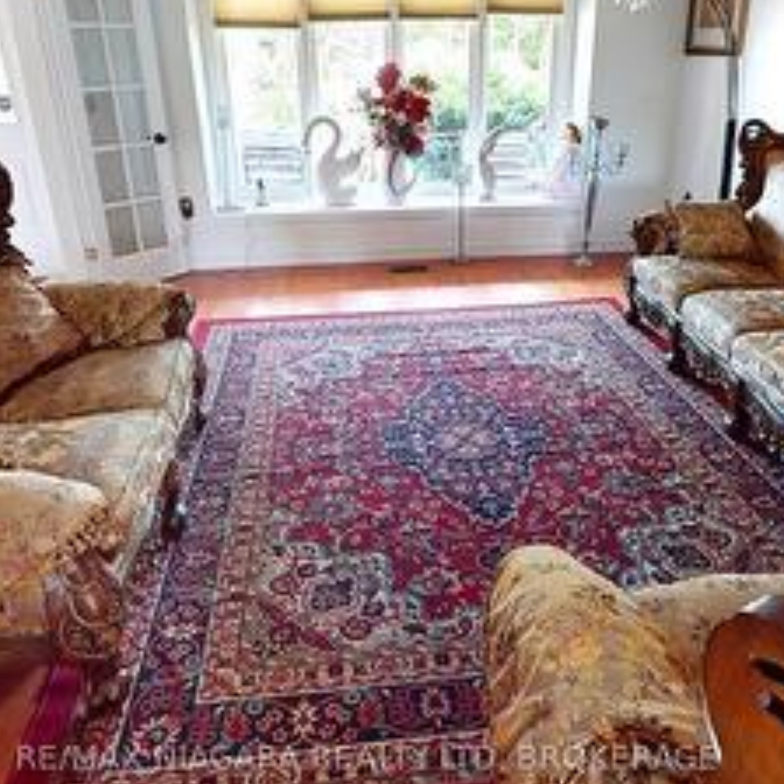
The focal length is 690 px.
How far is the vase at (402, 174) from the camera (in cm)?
449.2
